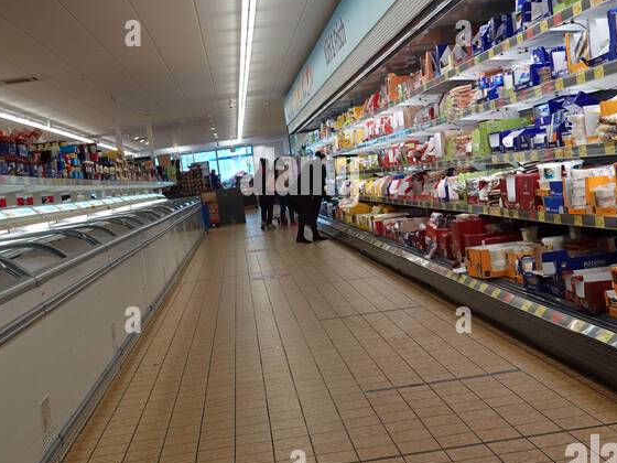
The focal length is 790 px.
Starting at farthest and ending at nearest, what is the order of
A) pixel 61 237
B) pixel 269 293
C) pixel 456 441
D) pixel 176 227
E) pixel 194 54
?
pixel 194 54 > pixel 176 227 > pixel 269 293 > pixel 61 237 > pixel 456 441

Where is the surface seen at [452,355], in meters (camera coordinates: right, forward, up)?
(0.85, 4.71, -0.74)

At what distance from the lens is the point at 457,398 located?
383 cm

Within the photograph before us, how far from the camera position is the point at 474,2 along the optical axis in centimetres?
590

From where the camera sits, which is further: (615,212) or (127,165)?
(127,165)

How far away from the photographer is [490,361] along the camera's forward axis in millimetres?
4475

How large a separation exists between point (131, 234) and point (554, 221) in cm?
353

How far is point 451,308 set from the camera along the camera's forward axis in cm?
627

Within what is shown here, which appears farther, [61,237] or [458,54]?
[458,54]

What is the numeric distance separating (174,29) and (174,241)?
3312mm

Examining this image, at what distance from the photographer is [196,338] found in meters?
6.07

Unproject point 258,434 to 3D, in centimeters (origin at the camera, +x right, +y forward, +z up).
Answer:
(-23, 362, -93)

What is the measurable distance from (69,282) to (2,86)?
11326 millimetres

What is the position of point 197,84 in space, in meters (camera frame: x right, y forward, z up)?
(-2.61, 18.55, 3.46)

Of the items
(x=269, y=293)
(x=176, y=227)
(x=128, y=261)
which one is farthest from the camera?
(x=176, y=227)

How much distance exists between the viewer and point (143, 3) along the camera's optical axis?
32.6ft

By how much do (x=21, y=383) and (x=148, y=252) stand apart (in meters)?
4.45

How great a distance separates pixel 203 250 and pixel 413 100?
734 cm

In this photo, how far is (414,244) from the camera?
814cm

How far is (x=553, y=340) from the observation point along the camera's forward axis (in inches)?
166

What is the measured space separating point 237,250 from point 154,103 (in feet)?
27.6

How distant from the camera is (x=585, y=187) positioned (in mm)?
4075

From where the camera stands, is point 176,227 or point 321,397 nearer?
point 321,397
